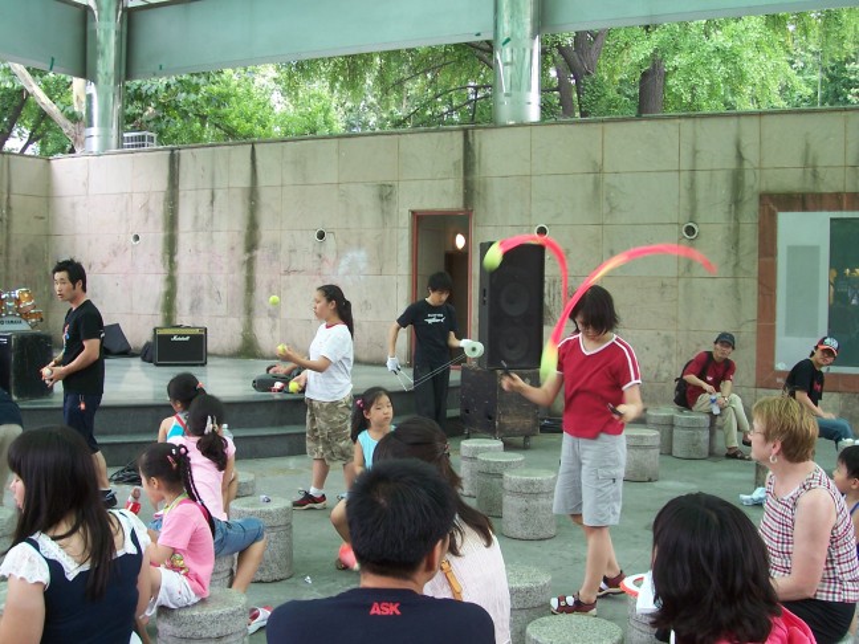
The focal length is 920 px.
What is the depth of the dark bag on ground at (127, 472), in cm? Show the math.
Endpoints: (110, 478), (141, 478)
Physical size ≈ 26.8 cm
Size in pixels = 141 - 110 = 31 px
Distance from the camera = focal length · physical size / size in pixels = 920 · 26.8 / 31 = 795.4 cm
